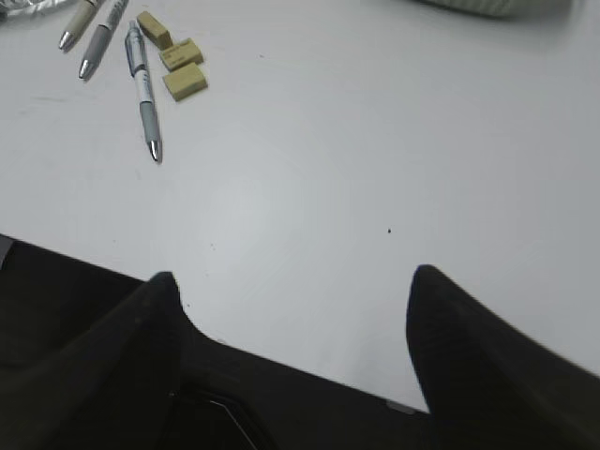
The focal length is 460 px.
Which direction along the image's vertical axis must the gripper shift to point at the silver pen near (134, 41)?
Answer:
Up.
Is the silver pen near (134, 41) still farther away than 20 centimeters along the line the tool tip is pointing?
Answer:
Yep.
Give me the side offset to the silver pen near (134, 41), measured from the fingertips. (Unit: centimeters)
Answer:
Left by 13.5 centimeters.
